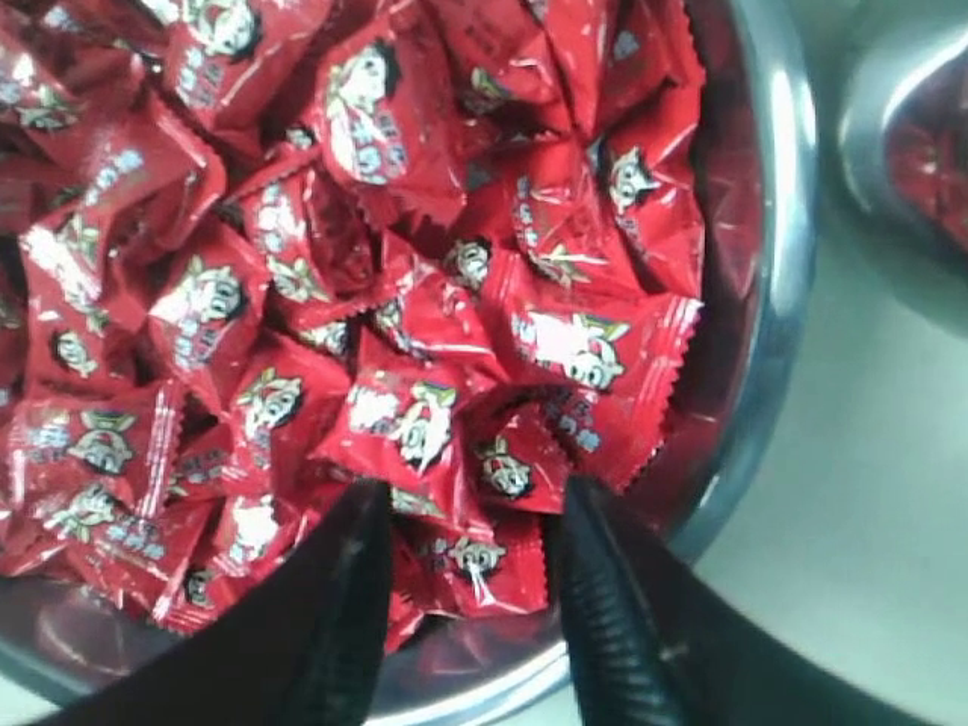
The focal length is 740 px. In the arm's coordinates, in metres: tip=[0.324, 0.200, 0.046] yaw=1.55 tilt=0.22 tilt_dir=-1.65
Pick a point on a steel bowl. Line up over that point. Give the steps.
Steel bowl: pixel (465, 673)
Going straight down, the gripper lands at: (520, 416)
Error right in the picture ≈ -0.008 m
Error up in the picture ≈ -0.057 m
Picture right, in the arm's axes = (cos(yaw), sin(yaw)) = (cos(1.55), sin(1.55)) = (0.021, 1.000)
Picture up, in the arm's axes = (-sin(yaw), cos(yaw)) = (-1.000, 0.021)
Move = error right · picture right + error up · picture up = -0.008 · (0.021, 1.000) + (-0.057) · (-1.000, 0.021) = (0.057, -0.009) m
New position = tip + move = (0.324, 0.200) + (0.057, -0.009) = (0.381, 0.191) m
Length of the move = √(0.057² + (-0.009)²) = 0.058 m
Lined up before the move (within 0.02 m)? 0.058 ≥ 0.02, so no
